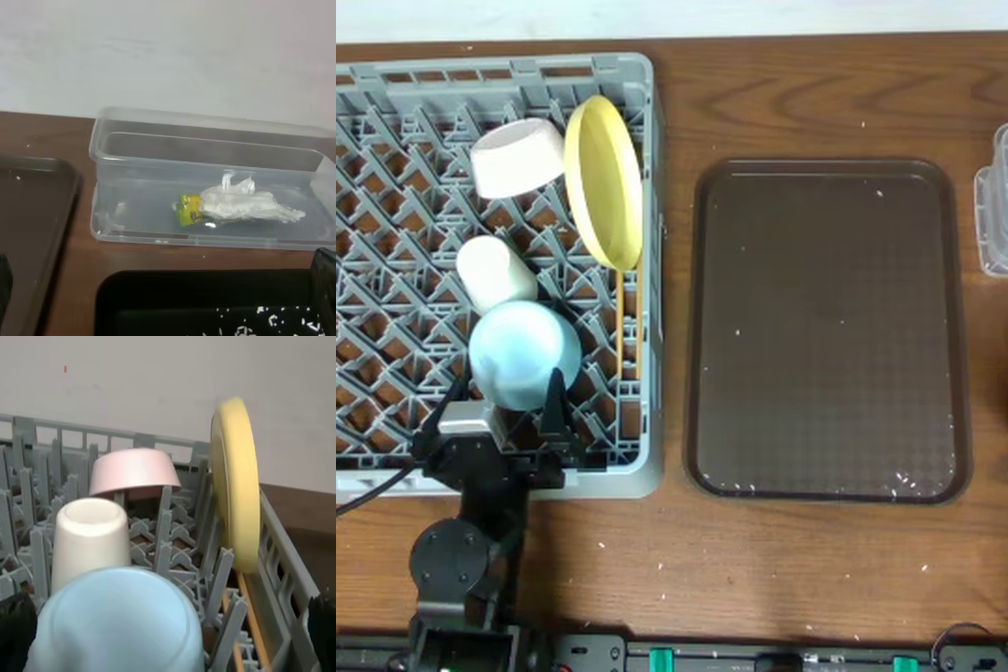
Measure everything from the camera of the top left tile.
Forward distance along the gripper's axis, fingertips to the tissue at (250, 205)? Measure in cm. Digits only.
21.1
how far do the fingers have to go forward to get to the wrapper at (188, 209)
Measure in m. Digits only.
0.212
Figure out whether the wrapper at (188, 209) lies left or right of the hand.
right
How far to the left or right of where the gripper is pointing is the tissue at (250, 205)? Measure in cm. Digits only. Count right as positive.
+10.4
